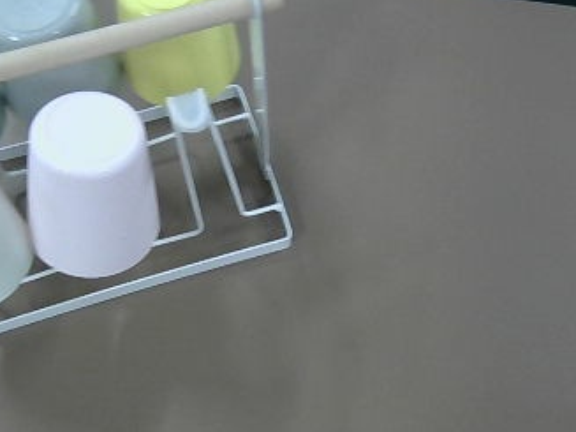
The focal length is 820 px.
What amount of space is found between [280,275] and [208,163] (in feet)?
0.33

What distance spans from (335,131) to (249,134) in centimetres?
6.3

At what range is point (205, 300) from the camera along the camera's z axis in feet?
1.78

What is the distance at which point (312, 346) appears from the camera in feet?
1.74

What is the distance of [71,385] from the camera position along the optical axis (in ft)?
1.69

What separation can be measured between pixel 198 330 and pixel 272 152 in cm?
14.4

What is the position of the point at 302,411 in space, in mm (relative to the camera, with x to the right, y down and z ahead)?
(9, 123, 509)

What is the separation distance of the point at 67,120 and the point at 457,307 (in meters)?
0.28

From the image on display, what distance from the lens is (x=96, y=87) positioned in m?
0.49

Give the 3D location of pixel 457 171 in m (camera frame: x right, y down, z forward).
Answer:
(0.120, -0.031, 0.588)

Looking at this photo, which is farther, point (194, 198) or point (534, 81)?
point (534, 81)

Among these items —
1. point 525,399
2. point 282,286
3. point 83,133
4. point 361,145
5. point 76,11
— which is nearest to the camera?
point 83,133

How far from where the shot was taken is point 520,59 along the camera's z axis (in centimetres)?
63.1

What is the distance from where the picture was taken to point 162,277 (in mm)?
544

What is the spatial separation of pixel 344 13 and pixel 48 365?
0.35 metres

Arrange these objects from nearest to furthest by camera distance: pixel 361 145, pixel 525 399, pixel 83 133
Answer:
pixel 83 133
pixel 525 399
pixel 361 145

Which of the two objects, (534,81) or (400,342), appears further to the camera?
(534,81)

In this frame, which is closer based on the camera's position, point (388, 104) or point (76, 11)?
point (76, 11)

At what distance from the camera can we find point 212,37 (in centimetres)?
48.0

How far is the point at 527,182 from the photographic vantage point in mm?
584

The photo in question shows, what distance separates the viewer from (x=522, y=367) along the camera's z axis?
0.52m

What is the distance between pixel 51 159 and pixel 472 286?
0.29 m

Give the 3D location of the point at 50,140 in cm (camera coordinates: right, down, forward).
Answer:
(-11.7, -3.7, 40.6)
